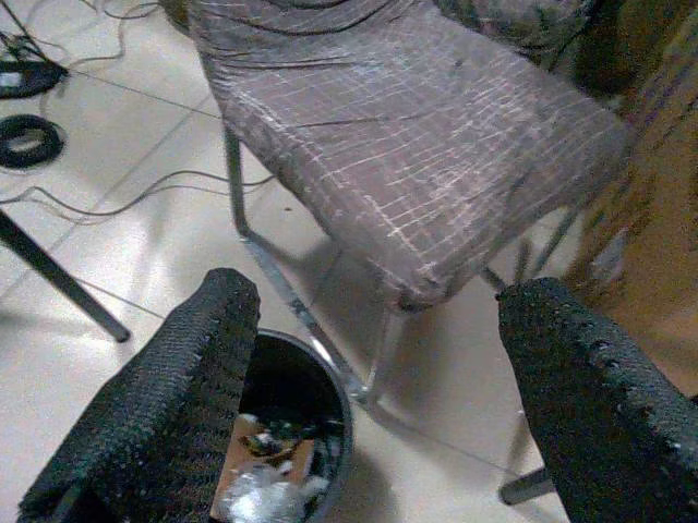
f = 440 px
Looking through the camera, the spot at (404, 473) is about 674 mm away.
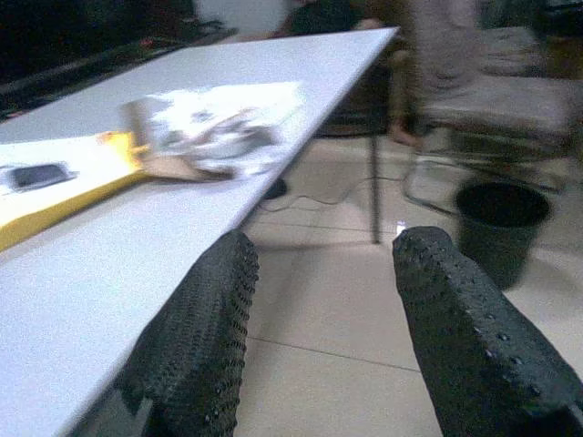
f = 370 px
Looking through the camera, the spot at (214, 204) is about 356 mm away.
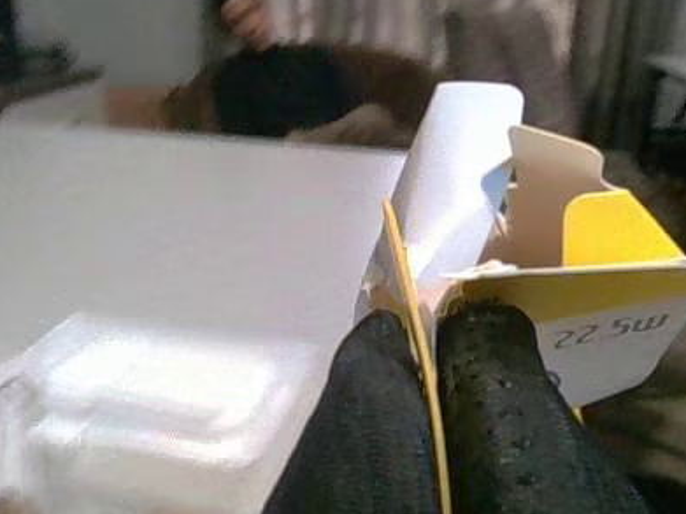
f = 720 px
Looking through the camera, the spot at (478, 448) is about 64 mm away.
